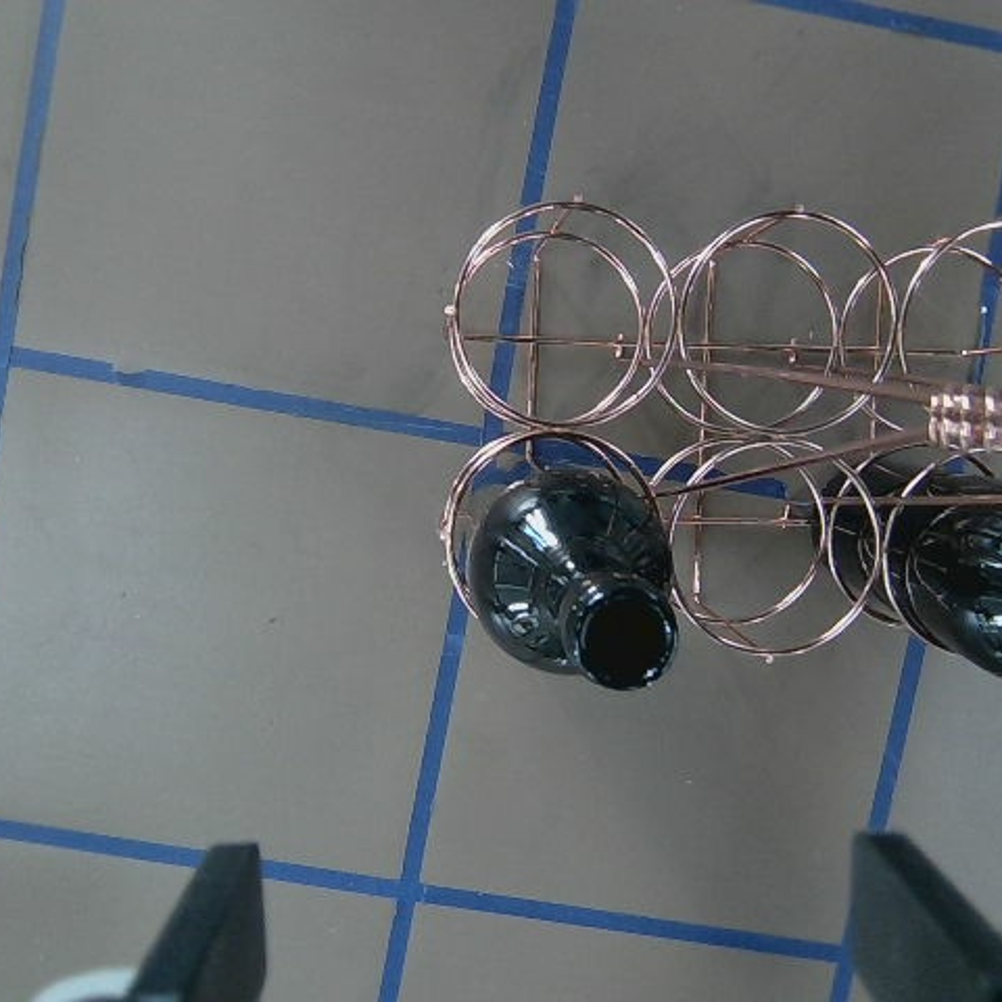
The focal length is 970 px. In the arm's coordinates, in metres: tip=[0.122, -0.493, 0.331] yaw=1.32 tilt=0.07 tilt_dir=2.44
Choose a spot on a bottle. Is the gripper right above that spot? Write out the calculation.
Bottle: at (560, 522)
Spot straight below the gripper: (500, 659)
Gap right in the image ≈ 0.021 m
Gap up in the image ≈ 0.047 m
Image right, in the arm's axes = (cos(yaw), sin(yaw)) = (cos(1.32), sin(1.32)) = (0.248, 0.969)
Image up, in the arm's axes = (-sin(yaw), cos(yaw)) = (-0.969, 0.248)
Move = gap right × image right + gap up × image up = 0.021 × (0.248, 0.969) + 0.047 × (-0.969, 0.248) = (-0.040, 0.032) m
Target = tip + move = (0.122, -0.493) + (-0.040, 0.032) = (0.082, -0.461) m
Length of the move = √((-0.040)² + 0.032²) = 0.051 m
Lined up (within 0.02 m)? 0.051 ≥ 0.02, so no
